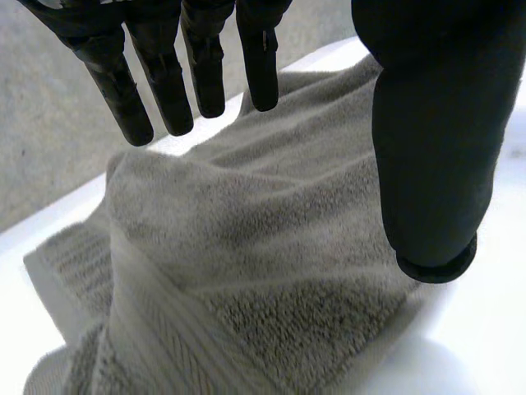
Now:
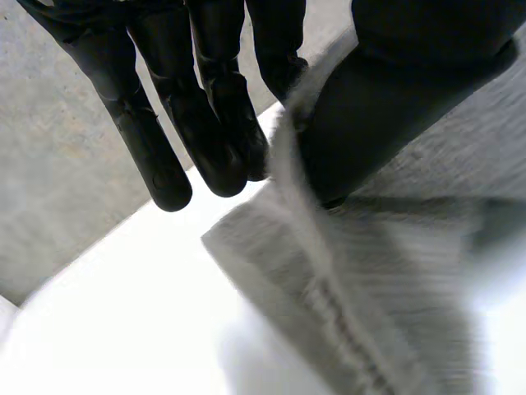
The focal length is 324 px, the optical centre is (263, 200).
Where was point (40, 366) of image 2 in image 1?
out of view
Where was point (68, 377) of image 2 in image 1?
out of view
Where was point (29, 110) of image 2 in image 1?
out of view
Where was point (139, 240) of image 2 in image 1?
[7, 258]
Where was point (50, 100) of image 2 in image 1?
out of view
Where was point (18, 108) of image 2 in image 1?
out of view
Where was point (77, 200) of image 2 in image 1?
out of view
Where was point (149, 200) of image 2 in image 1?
[31, 215]
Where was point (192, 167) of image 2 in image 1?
[87, 182]
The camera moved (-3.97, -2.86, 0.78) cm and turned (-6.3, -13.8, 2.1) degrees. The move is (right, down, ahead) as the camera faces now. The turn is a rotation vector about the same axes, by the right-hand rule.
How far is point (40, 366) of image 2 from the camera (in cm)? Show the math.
In image 1: out of view, so can't triangulate
Estimated depth ≈ 37.9 cm
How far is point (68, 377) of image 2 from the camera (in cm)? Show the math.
In image 1: out of view, so can't triangulate
Estimated depth ≈ 33.7 cm
